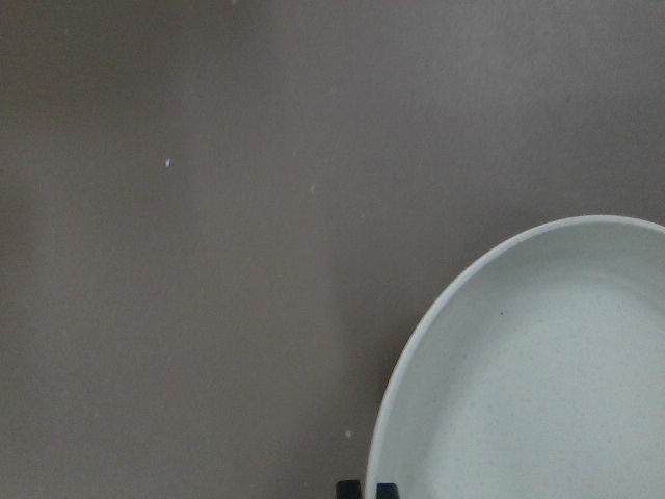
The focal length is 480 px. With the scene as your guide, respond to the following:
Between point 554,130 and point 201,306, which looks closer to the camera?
point 201,306

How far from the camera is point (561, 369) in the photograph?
0.19m

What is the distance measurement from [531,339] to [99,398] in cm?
16.4

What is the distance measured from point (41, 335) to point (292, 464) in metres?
0.10

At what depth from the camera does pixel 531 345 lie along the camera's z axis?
0.623ft

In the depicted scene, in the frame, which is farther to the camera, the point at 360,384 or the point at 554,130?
the point at 554,130

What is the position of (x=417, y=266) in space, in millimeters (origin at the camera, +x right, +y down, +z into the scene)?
(34, 6, 195)

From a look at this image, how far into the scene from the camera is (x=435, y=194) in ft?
0.66

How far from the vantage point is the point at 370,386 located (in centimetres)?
18.4

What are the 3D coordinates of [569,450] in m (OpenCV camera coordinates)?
(0.092, 0.077, 0.188)

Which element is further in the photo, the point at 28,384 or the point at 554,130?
the point at 554,130

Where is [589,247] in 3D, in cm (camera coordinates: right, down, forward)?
(9.8, -0.2, 18.5)

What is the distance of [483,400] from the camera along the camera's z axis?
18.4 centimetres

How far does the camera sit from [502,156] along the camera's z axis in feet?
0.68

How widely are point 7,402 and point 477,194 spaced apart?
0.638ft

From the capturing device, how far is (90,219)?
18.3 centimetres

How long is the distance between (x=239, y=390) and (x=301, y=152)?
3.79 inches

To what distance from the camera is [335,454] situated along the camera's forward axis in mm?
178

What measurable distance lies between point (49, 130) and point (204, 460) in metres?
0.14

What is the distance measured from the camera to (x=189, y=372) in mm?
178

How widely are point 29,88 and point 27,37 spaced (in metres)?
0.02
